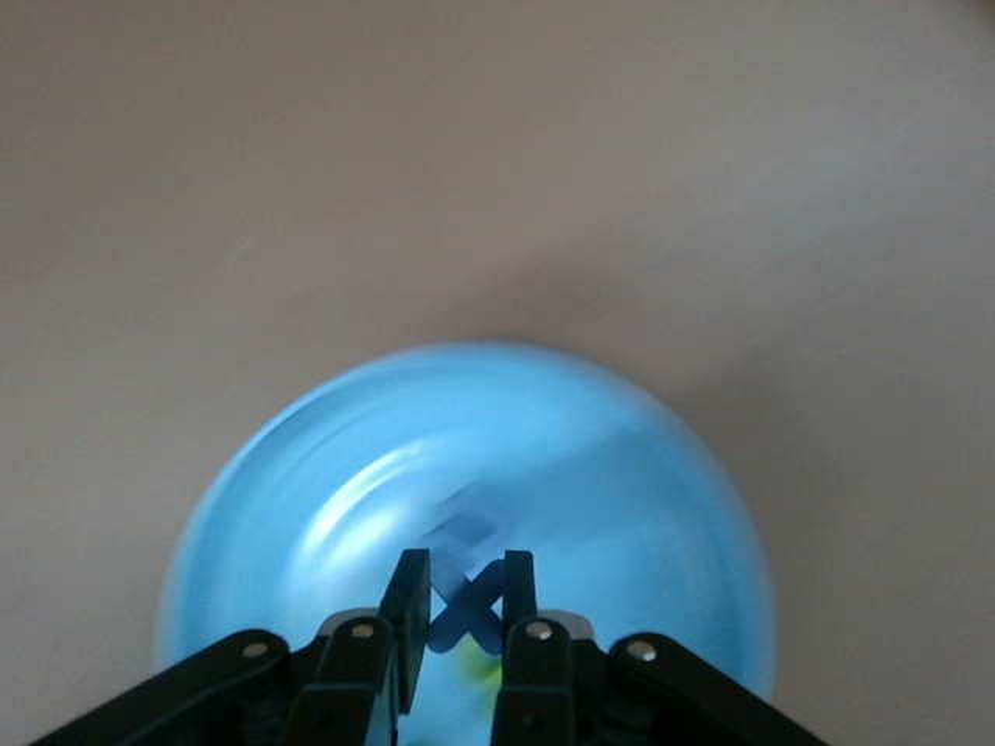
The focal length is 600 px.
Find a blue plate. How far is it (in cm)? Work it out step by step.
Location: (530, 446)
Edge pixels: (204, 498), (752, 525)
Span in pixels = sqrt((752 - 204)**2 + (525 - 498)**2) = 549 px
True span ~ 19.6 cm
Distance = focal length * true span / span in pixels = 600 * 19.6 / 549 = 21.4 cm
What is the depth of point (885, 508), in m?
0.228
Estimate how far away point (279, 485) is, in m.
0.208
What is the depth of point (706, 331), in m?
0.227
